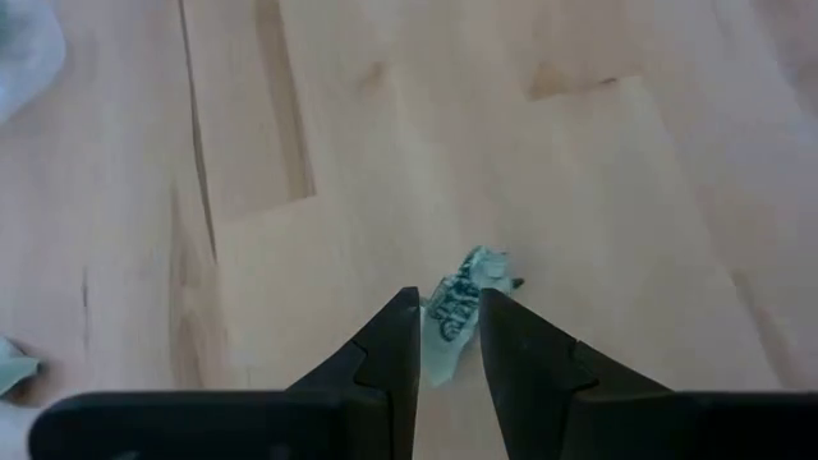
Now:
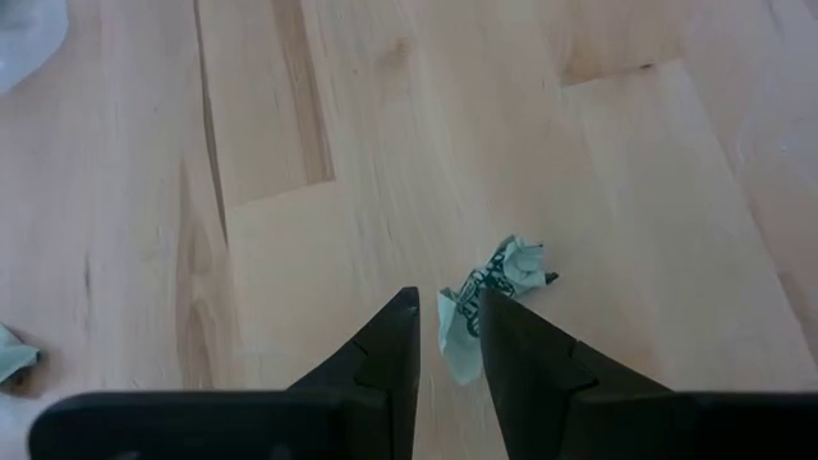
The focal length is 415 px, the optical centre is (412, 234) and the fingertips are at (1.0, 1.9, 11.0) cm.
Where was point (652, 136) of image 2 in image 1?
[613, 147]
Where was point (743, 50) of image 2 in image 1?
[697, 66]
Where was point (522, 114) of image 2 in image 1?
[491, 129]
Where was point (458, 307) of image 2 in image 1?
[430, 312]
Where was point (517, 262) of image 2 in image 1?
[483, 269]
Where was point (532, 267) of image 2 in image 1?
[498, 274]
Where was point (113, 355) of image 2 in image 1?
[111, 366]
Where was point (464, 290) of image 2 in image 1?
[435, 296]
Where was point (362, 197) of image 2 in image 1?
[342, 211]
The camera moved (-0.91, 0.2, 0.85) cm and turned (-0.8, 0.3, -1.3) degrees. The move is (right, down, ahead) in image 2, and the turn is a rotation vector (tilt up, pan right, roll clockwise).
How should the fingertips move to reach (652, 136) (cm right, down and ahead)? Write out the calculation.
Match in image 1: (613, 147)
Lens distortion: small
Without the rotation = (613, 147) rotated by (0.8, -0.3, 1.3) degrees = (613, 146)
Shift in x = 613 - 652 = -39 px
Pixels from centre = 613 - 412 = 201 px
Depth = (focal length * move right - pixels from centre * move ahead) / shift = (415 * (-0.91) - 201 * 0.85) / (-39) = (-377.65 - 170.85) / (-39) = -548.5 / (-39) = 14.1 cm
Right of the camera = (x - centre x) * depth / focal length = (652 - 412) * 14.1 / 415 = 8.2 cm
Down from the camera = (y - centre y) * depth / focal length = (136 - 234) * 14.1 / 415 = -3.3 cm
From the fingertips = (right, down, depth) - fingertips = (8.2, -3.3, 14.1) - (1.0, 1.9, 11.0) = (7.2, -5.2, 3.1) cm
Between the fingers? no
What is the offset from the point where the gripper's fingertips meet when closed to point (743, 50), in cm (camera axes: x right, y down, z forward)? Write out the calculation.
Match in image 1: (697, 66)
Lens distortion: small
Without the rotation = (697, 66) rotated by (0.8, -0.3, 1.3) degrees = (699, 66)
Shift in x = 699 - 743 = -44 px
Pixels from centre = 699 - 412 = 287 px
Depth = (focal length * move right - pixels from centre * move ahead) / shift = (415 * (-0.91) - 287 * 0.85) / (-44) = (-377.65 - 243.95) / (-44) = -621.6 / (-44) = 14.1 cm
Right of the camera ≈ 11.4 cm
Down from the camera ≈ -6.3 cm
From the fingertips = (right, down, depth) - fingertips = (11.4, -6.3, 14.1) - (1.0, 1.9, 11.0) = (10.4, -8.2, 3.1) cm
Between the fingers? no
